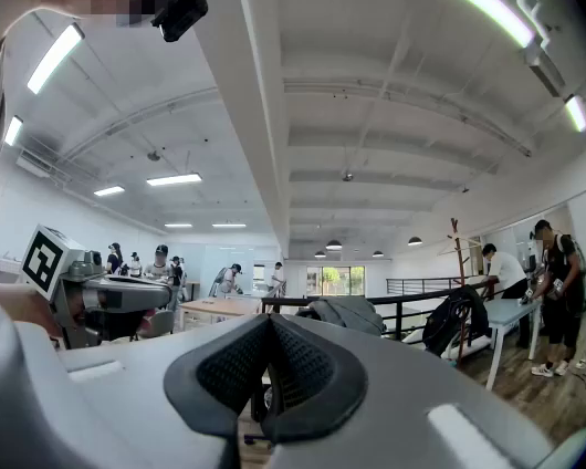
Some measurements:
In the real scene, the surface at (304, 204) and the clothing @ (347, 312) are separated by 17.8 feet, point to point.
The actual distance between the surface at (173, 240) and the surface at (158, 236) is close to 2.8 feet.
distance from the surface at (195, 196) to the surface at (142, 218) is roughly 8.6 feet
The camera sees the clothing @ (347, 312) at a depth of 1.8 feet.
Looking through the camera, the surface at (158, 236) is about 20.2 feet away.
